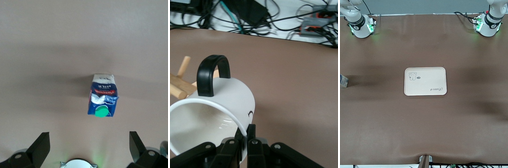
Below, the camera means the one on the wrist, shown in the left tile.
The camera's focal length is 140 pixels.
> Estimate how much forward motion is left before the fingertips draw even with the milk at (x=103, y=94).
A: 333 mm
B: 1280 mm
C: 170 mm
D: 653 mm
C: 170 mm
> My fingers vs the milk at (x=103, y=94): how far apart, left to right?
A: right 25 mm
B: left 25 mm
A: right 25 mm
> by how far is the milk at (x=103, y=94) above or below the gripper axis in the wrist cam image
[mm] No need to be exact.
Up 15 mm
